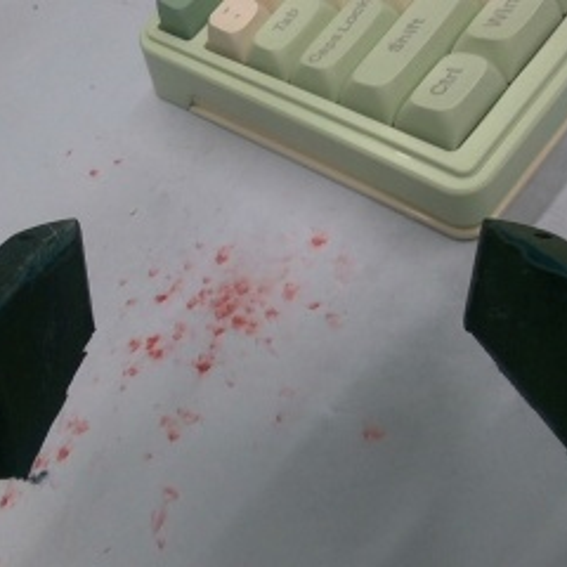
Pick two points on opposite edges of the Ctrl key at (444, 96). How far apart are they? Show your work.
Real size ~ 1.7 cm
Edges: (423, 79), (477, 122)
Apparent size = sqrt((477 - 423)**2 + (122 - 79)**2) = 69 px
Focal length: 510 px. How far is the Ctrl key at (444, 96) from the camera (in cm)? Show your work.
Depth = focal length * real size / apparent size = 510 * 1.7 / 69 = 12.6 cm
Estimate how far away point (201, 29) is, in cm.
17.6
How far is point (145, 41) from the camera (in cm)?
18.7
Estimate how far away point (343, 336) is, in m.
0.14
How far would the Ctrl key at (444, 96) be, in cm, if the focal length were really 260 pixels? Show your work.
Depth = focal length * real size / apparent size = 260 * 1.7 / 69 = 6.4 cm
